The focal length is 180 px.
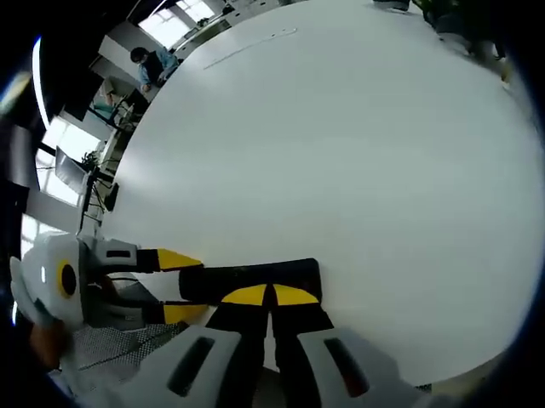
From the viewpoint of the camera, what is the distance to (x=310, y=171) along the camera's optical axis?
0.155 metres

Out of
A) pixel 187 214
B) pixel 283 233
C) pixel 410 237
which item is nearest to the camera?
pixel 410 237

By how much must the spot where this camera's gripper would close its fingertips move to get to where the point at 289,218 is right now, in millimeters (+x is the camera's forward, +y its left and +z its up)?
(24, -4, 44)

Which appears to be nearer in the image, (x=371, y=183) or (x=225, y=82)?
(x=371, y=183)

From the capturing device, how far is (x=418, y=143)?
113mm

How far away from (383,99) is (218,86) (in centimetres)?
30.7

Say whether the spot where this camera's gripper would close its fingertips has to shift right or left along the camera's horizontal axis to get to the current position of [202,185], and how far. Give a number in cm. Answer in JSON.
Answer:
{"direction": "left", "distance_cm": 9.9}

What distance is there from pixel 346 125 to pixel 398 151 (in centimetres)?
5.7

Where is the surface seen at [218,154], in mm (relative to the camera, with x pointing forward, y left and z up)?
(221, 69, 66)

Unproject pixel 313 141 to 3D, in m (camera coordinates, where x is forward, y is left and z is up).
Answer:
(0.162, -0.041, 0.061)

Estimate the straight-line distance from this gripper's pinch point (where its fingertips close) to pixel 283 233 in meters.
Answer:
0.039

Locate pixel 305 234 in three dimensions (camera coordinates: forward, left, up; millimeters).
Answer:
(141, -27, -24)

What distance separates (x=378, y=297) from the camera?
0.100m

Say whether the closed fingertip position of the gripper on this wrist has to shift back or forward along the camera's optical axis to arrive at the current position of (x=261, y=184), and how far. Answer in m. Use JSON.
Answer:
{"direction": "forward", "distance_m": 0.047}

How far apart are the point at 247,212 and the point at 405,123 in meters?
0.180

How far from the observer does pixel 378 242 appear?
11.3cm

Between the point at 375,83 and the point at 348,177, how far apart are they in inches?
5.14

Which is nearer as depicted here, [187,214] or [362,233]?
[362,233]

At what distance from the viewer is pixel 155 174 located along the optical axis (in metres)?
0.300

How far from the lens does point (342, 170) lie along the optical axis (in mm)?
141

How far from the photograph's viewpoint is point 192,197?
22.0 cm

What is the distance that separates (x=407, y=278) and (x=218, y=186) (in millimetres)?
206

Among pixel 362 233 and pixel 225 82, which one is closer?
pixel 362 233

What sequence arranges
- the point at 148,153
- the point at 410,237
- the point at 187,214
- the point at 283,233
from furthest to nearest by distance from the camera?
the point at 148,153 > the point at 187,214 > the point at 283,233 > the point at 410,237

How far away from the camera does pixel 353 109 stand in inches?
5.97

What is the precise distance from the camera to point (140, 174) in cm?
35.4

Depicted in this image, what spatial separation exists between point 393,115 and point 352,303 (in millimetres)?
173
